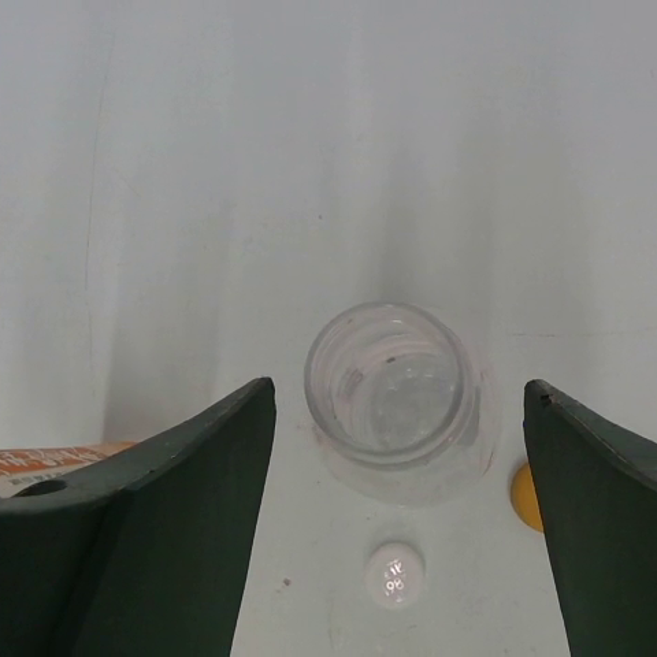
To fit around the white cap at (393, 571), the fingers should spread 3.3 cm.
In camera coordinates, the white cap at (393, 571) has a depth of 29.5 cm.
